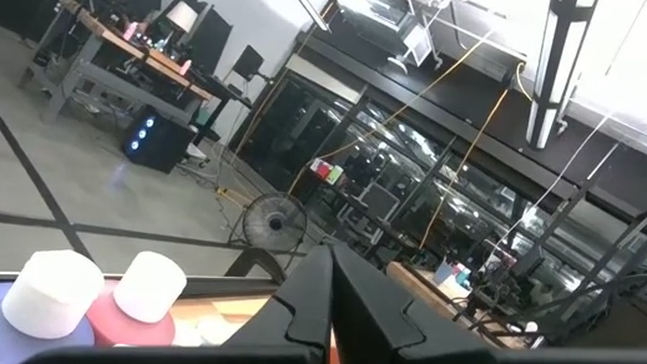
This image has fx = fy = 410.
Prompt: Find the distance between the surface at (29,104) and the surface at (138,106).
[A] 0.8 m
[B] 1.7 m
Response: [A]

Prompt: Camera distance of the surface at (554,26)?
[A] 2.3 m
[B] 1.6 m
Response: [A]

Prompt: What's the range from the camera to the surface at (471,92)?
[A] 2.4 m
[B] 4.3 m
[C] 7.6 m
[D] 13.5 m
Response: [B]

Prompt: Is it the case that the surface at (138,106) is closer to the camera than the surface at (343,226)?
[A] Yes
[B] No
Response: [A]

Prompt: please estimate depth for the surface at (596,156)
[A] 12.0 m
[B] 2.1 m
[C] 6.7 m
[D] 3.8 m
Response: [D]

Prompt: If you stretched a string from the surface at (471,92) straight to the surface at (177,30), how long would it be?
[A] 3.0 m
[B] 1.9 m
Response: [A]

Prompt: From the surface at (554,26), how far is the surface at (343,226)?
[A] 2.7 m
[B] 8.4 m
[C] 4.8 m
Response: [A]

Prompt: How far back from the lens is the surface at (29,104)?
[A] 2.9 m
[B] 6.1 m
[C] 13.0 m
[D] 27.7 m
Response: [A]

